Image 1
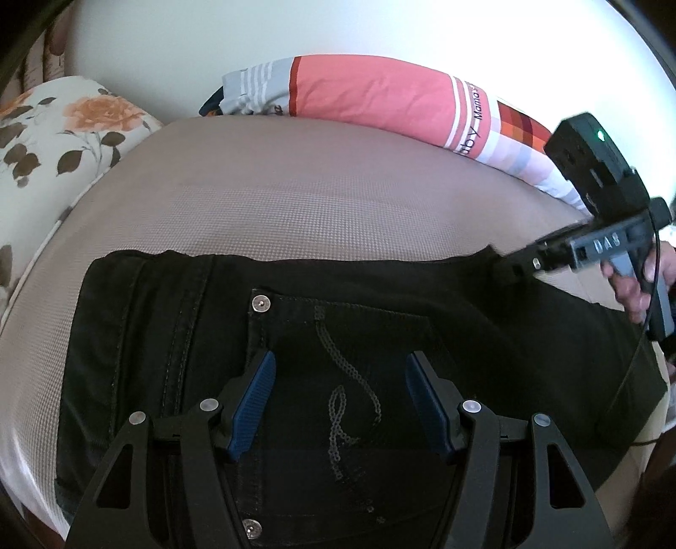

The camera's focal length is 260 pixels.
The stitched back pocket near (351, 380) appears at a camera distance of 12.2 centimeters.
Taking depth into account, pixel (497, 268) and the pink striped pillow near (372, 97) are 36.7 centimeters apart.
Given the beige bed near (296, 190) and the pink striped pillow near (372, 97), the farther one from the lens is the pink striped pillow.
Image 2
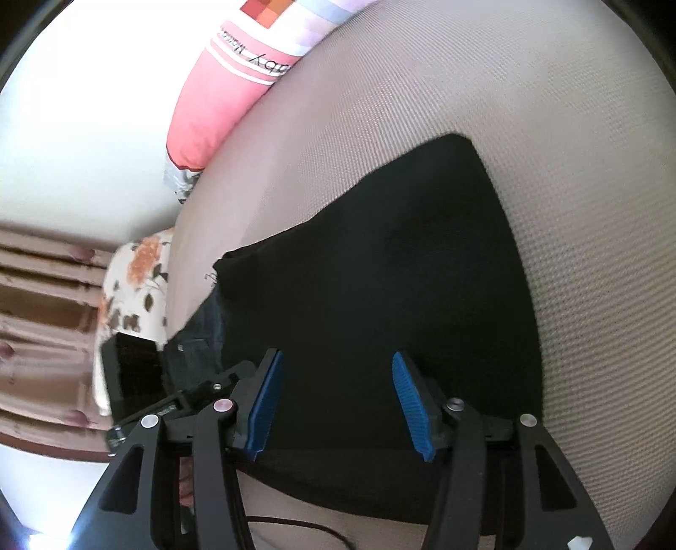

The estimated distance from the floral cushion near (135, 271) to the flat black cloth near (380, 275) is 83.1 centimeters.
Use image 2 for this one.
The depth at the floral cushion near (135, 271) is 64.5 centimeters.
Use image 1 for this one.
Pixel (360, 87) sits 35.1 centimeters from the camera.
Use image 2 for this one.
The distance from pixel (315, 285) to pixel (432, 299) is 8.6 centimeters.
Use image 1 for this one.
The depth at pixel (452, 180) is 33.2 centimeters.
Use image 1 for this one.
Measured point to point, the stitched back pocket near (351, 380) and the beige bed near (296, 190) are 19.3 centimeters apart.
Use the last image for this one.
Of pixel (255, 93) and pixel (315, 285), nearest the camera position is pixel (315, 285).
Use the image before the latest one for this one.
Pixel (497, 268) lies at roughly 17.7 centimeters from the camera.
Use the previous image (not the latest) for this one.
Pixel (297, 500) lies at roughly 8.4 centimeters from the camera.
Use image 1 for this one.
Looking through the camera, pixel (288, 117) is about 39.2 centimeters away.
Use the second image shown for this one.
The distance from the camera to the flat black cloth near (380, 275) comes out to 14.4 centimeters.
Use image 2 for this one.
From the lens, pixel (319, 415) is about 16.5 centimeters away.
